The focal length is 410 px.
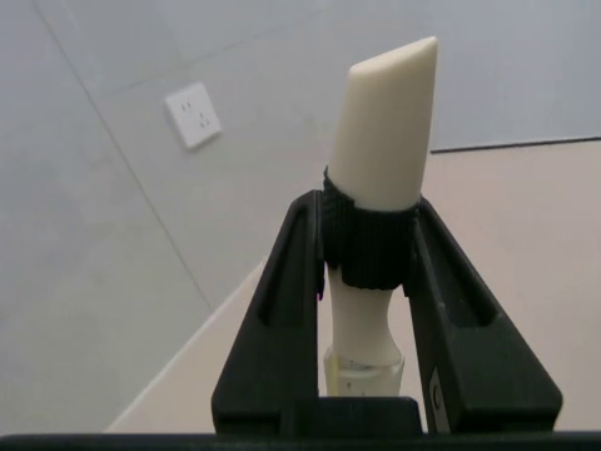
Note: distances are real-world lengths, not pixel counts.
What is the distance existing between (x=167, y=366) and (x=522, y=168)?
0.75 metres

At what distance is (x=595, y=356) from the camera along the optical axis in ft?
1.45

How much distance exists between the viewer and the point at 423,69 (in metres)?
0.08

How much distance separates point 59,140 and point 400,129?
0.53 metres

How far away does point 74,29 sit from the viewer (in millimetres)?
512

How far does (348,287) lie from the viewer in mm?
110

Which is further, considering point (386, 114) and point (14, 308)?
point (14, 308)

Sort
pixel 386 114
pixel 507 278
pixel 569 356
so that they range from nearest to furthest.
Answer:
1. pixel 386 114
2. pixel 569 356
3. pixel 507 278

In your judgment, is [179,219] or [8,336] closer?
[8,336]

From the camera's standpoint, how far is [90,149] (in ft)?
1.75

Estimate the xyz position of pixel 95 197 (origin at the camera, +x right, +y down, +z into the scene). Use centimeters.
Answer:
(-26.1, -3.5, 53.8)

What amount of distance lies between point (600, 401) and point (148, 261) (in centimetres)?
59.6

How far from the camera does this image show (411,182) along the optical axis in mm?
95

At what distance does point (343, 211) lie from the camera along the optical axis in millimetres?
98

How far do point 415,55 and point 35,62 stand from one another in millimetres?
538

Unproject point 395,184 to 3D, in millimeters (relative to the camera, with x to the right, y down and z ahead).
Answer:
(22, -9, 94)

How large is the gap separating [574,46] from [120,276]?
6.643 ft

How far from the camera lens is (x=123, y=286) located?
59.0 centimetres

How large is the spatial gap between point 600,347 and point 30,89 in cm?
72.2

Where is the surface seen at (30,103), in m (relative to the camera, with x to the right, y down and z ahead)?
(-0.306, -0.139, 0.485)

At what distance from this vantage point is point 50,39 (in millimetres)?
494

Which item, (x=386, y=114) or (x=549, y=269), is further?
(x=549, y=269)

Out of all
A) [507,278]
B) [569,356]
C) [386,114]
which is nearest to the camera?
[386,114]
